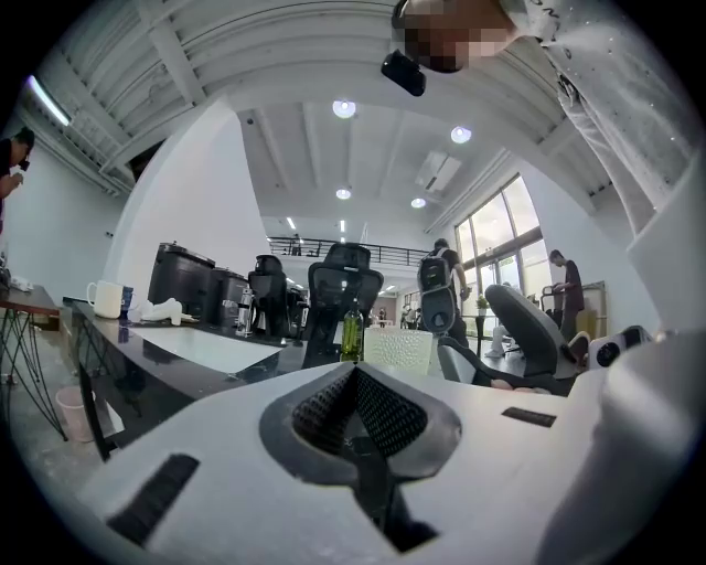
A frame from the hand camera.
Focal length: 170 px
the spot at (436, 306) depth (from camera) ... 148cm
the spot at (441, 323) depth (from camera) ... 142cm
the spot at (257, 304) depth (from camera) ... 148cm
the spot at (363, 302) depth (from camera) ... 112cm
